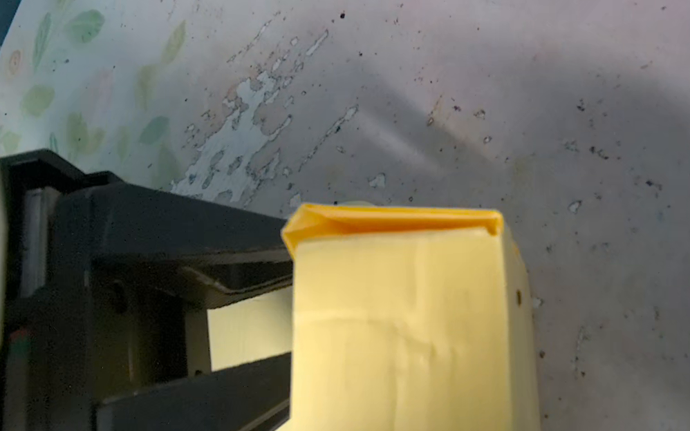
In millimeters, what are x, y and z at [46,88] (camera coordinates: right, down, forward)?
(-233, -95, 414)

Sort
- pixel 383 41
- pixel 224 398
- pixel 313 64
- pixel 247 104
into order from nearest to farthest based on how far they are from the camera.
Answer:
pixel 224 398
pixel 383 41
pixel 313 64
pixel 247 104

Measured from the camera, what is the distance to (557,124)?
16.8cm

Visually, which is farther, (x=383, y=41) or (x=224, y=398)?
(x=383, y=41)

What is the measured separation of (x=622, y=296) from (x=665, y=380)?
2.7 centimetres

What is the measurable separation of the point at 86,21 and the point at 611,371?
42.4 cm

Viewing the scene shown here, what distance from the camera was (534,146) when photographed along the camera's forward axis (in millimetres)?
172

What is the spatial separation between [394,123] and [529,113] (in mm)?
61

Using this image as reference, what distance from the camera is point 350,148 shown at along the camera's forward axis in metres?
0.23

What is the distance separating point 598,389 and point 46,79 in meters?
0.45

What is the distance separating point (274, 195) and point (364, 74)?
0.242ft

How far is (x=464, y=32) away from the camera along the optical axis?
19.8cm

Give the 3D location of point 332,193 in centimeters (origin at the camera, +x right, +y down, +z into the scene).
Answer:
(-0.4, -0.9, 22.8)

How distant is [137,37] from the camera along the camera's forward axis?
1.145 feet

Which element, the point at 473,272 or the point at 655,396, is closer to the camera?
the point at 473,272

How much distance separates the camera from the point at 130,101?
341 millimetres

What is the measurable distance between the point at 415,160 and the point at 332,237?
4.66 inches

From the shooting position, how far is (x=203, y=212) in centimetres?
13.2

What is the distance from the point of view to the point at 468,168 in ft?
0.61

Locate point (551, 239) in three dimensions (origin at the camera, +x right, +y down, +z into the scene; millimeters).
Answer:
(77, 8, 164)

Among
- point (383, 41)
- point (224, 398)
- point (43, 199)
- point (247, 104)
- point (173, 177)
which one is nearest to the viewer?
point (224, 398)

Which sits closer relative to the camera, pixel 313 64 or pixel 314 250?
pixel 314 250

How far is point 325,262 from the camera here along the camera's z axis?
0.09 metres
